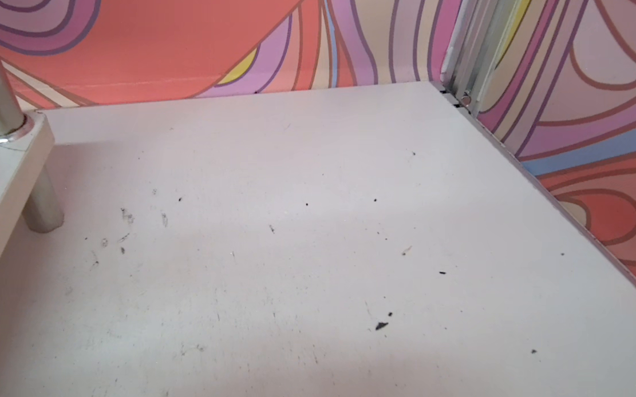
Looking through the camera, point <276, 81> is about 16.9 inches away.
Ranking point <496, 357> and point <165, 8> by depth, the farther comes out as point <165, 8>.
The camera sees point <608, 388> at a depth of 8.0 inches.
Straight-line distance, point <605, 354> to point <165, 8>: 15.9 inches.
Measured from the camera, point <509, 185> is 12.4 inches away.
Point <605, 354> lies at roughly 8.6 inches from the camera.
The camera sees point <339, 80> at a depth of 17.8 inches.
